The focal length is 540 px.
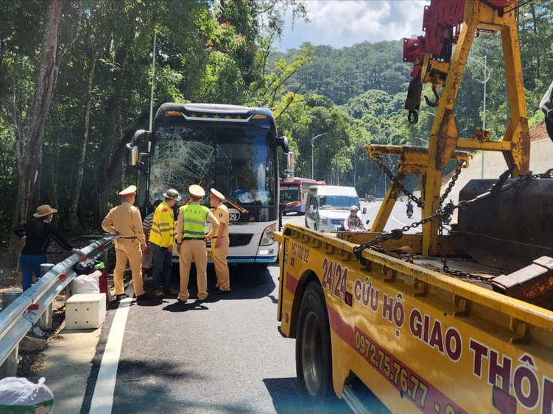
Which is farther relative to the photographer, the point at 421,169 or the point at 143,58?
the point at 143,58

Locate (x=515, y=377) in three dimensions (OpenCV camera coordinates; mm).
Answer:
(751, 538, 1671)

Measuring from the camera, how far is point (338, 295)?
3.44 metres

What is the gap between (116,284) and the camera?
9056 millimetres

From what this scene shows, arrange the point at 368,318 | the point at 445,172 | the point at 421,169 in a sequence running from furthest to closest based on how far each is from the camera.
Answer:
1. the point at 445,172
2. the point at 421,169
3. the point at 368,318

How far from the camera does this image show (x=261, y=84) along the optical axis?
32800mm

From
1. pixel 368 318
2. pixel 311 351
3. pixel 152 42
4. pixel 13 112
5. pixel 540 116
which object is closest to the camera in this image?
pixel 368 318

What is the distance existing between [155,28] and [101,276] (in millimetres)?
10383

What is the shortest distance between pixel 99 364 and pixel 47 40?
880 cm

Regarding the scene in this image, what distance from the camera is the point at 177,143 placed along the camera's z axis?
1021 centimetres

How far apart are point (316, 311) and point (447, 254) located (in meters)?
1.35

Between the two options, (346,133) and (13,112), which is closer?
(13,112)

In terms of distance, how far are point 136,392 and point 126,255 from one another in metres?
4.40

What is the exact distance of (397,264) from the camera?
260cm

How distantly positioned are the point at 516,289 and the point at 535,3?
45.9 meters

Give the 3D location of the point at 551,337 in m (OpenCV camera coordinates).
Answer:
(0.83, 0.39, 1.59)

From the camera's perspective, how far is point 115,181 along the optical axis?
28850mm

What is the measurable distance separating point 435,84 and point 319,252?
3.09m

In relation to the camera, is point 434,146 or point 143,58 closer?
point 434,146

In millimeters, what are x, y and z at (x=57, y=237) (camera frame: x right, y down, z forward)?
(-3127, 432, 7813)

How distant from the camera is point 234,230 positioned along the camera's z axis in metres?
9.97

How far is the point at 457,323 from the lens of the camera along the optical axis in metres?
2.00

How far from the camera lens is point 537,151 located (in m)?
32.1
